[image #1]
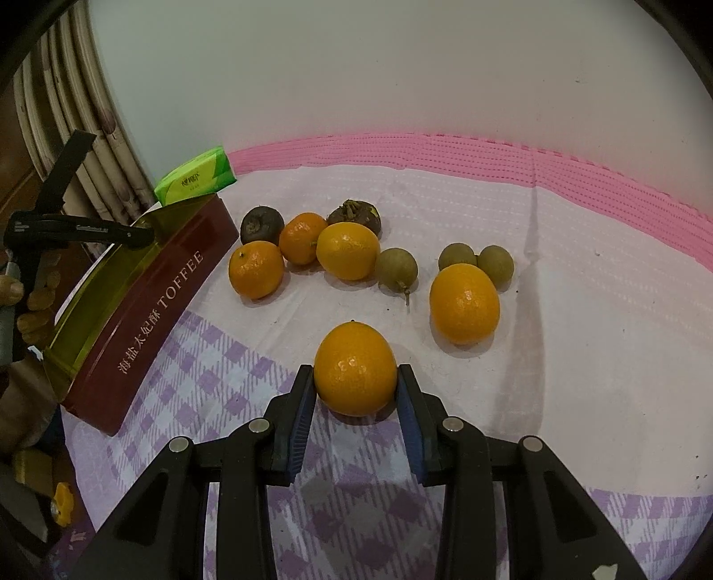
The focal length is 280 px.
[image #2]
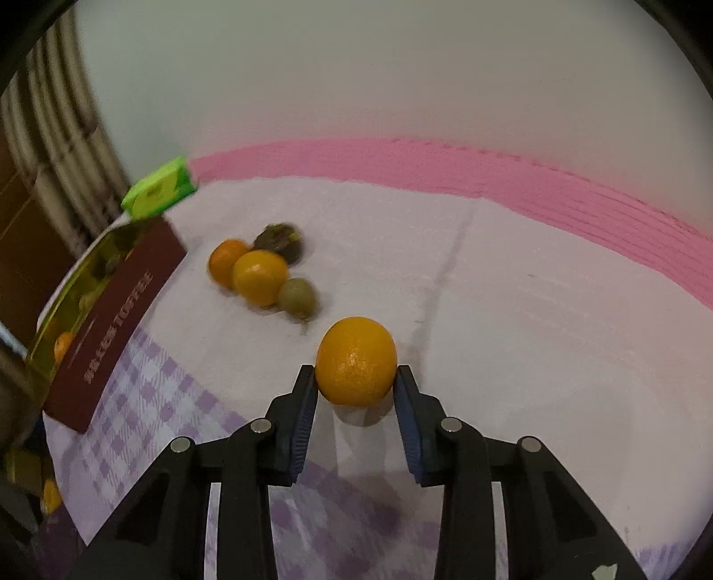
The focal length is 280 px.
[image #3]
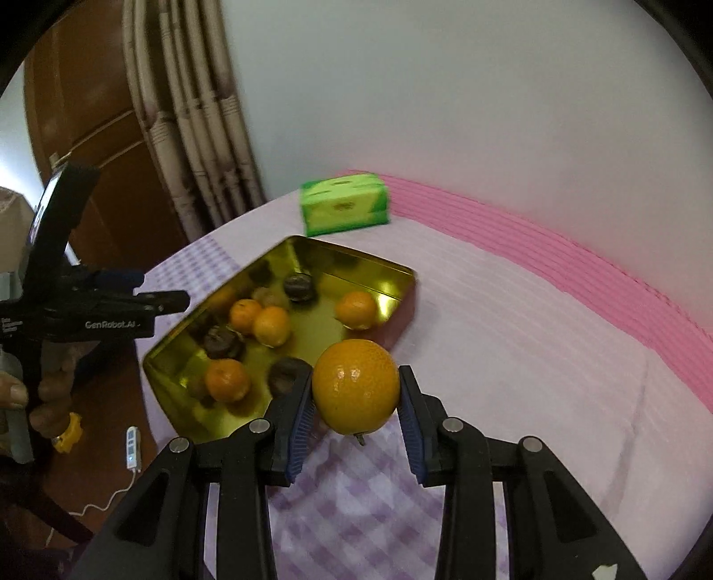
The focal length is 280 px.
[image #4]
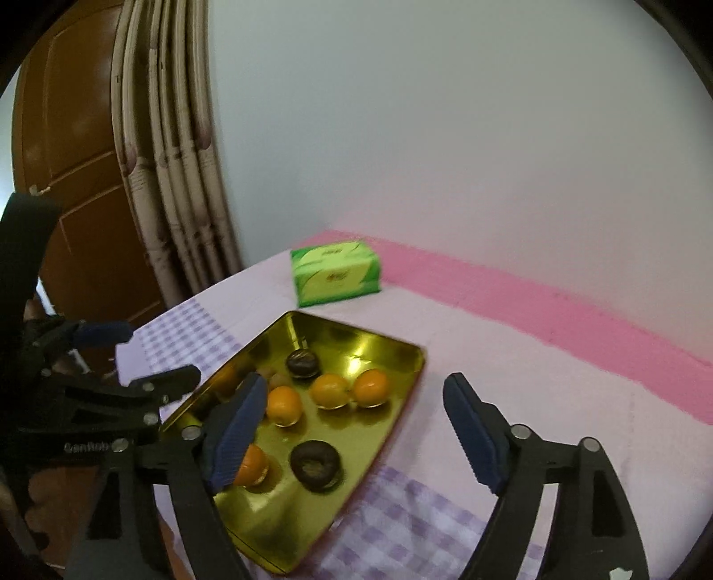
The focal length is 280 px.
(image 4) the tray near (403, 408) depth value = 205 mm.
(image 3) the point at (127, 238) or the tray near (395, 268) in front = The tray near (395, 268).
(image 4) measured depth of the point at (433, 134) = 412 mm.
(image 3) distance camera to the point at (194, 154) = 871 mm.
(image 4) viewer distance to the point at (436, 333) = 347 mm.
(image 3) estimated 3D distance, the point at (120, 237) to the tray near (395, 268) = 1300 mm.
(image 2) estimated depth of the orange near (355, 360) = 103 mm.
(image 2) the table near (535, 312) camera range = 146 mm.
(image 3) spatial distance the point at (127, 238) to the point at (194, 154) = 496 mm.
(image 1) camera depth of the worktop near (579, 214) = 179 mm.
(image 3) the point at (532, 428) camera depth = 169 mm.
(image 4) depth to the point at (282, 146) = 687 mm.
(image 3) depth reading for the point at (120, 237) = 898 mm.
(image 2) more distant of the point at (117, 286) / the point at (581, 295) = The point at (117, 286).
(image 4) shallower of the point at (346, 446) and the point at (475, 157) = The point at (346, 446).
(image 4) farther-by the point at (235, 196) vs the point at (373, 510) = 841 mm.
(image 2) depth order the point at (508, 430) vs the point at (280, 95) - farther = The point at (280, 95).
